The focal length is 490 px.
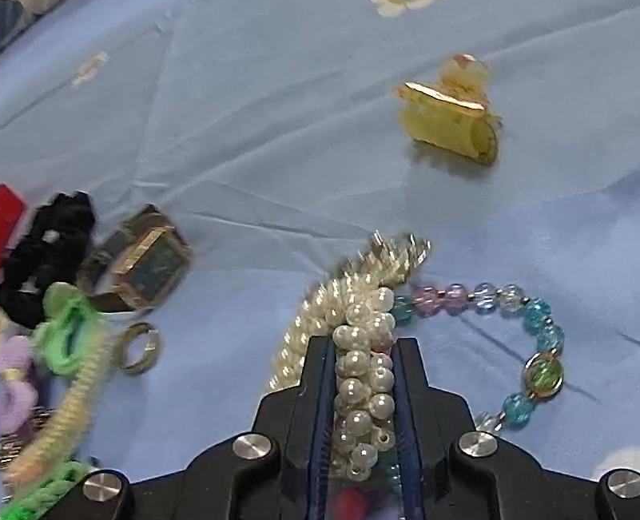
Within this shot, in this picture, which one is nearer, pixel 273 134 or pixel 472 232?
pixel 472 232

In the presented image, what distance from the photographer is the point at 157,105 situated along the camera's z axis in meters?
0.32

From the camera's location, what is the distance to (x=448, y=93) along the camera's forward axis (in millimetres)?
175

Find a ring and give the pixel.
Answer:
(140,350)

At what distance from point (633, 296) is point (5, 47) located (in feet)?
3.43

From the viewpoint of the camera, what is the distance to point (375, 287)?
0.15 meters

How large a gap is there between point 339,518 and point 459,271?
0.280 feet

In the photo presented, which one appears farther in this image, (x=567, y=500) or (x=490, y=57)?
(x=490, y=57)

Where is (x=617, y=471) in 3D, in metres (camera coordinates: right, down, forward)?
(0.051, 0.038, 0.069)

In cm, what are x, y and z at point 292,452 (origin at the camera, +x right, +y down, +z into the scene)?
(-0.5, 3.4, 8.3)

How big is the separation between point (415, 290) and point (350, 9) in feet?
0.70

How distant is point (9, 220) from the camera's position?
1.037ft

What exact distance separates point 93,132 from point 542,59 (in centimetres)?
31.3

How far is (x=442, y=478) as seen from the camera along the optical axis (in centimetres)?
7.6

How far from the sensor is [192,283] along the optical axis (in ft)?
0.68

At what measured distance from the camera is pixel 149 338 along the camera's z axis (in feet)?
0.64

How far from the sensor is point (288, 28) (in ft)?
0.99

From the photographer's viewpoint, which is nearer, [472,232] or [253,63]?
[472,232]

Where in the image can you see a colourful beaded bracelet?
(539, 340)
